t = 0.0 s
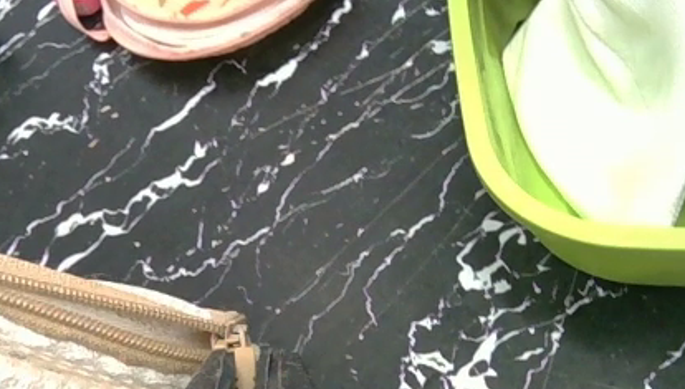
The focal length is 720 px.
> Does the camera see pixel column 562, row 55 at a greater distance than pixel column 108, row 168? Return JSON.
{"estimate": false}
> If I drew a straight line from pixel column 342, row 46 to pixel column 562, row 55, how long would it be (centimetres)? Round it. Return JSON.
{"estimate_cm": 15}
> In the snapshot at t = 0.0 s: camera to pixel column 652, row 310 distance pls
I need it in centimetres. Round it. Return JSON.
{"estimate_cm": 31}
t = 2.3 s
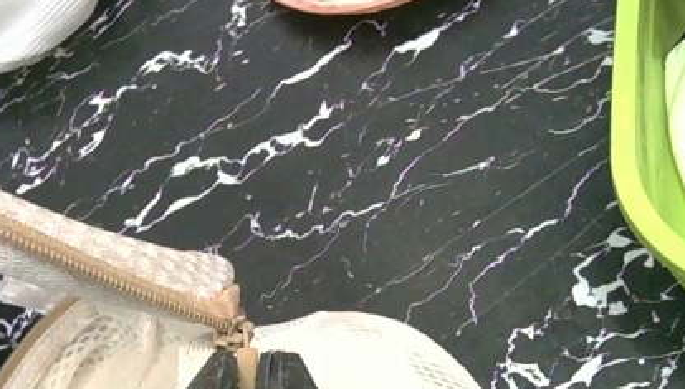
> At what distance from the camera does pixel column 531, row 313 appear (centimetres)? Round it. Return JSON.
{"estimate_cm": 33}
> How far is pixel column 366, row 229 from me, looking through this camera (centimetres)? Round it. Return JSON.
{"estimate_cm": 39}
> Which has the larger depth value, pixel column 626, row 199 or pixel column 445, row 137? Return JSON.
{"estimate": "pixel column 445, row 137"}
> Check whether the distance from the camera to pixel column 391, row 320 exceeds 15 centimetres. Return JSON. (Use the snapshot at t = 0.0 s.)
{"estimate": true}
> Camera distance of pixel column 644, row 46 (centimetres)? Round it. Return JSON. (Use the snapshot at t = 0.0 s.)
{"estimate_cm": 30}
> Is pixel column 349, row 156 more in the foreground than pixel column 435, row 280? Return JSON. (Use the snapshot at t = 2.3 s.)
{"estimate": false}
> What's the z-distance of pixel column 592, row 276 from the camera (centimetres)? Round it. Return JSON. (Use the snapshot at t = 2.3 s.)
{"estimate_cm": 33}
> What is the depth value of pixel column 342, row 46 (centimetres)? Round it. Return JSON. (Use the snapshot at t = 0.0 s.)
{"estimate_cm": 45}
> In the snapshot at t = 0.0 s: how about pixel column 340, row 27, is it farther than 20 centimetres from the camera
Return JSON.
{"estimate": true}
